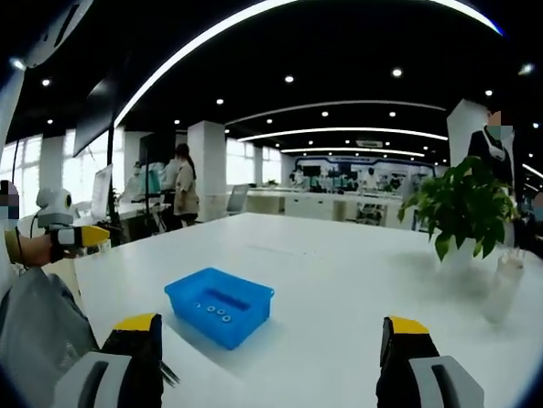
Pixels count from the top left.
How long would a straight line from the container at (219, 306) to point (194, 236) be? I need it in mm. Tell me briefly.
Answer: Roughly 544 millimeters.
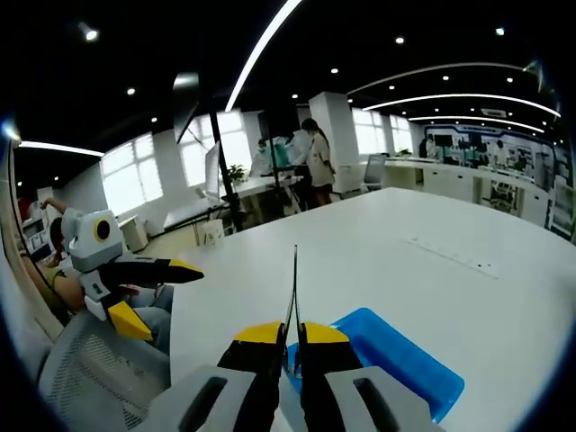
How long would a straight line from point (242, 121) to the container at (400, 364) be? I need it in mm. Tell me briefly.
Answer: Roughly 4615 millimeters.
